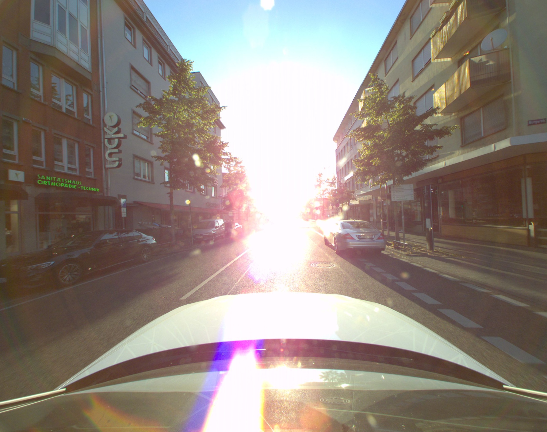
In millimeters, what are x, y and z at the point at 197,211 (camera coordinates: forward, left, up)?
(18787, 7373, 327)

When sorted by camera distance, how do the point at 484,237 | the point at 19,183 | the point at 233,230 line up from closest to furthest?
1. the point at 19,183
2. the point at 484,237
3. the point at 233,230

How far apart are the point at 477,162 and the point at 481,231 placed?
3.33m

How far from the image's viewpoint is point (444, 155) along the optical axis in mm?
12275

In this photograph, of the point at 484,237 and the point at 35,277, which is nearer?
the point at 35,277

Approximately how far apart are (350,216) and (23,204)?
34394 millimetres

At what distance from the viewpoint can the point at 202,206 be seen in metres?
24.3

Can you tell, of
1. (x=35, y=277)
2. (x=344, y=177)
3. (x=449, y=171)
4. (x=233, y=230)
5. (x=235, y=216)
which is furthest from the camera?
(x=235, y=216)

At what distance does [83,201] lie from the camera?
35.0 ft

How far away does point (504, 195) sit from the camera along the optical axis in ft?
41.2

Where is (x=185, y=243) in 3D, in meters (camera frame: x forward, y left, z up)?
(15.17, 6.80, -2.08)

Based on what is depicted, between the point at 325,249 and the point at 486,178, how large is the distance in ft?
27.0

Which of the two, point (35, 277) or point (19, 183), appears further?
point (19, 183)

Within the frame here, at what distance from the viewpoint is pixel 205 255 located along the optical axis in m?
8.81

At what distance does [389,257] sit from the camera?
25.2 feet

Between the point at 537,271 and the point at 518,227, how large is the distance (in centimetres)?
443

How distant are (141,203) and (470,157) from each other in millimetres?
18182

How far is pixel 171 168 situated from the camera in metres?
10.3

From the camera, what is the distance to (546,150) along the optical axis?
25.7 feet

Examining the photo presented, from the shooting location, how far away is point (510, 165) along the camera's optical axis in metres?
8.57

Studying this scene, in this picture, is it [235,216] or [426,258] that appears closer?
[426,258]

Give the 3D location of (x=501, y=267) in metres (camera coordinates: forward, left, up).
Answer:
(5.85, -6.39, -1.47)

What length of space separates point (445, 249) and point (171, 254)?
12.5 meters
